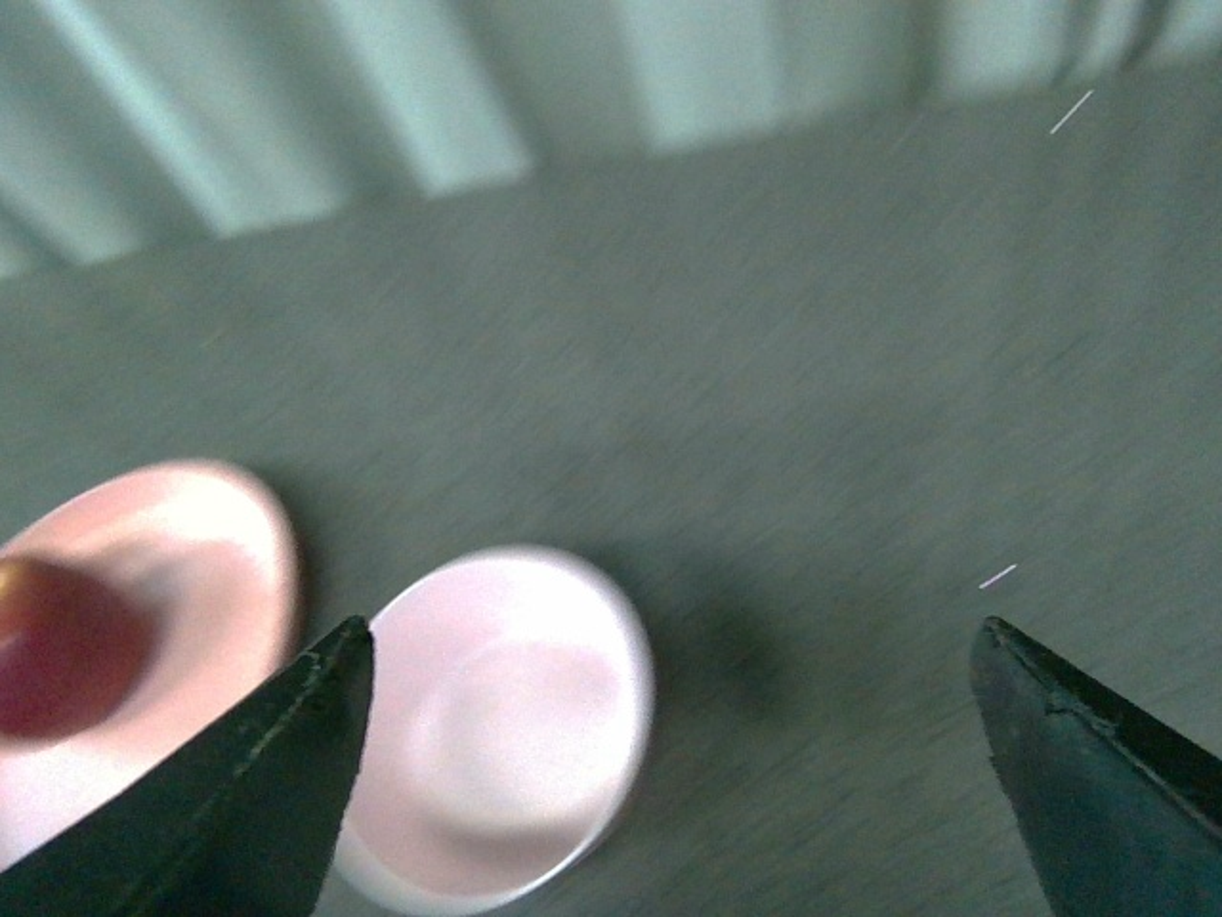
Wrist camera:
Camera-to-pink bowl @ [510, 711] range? ~30 centimeters
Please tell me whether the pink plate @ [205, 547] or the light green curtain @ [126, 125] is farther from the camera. the light green curtain
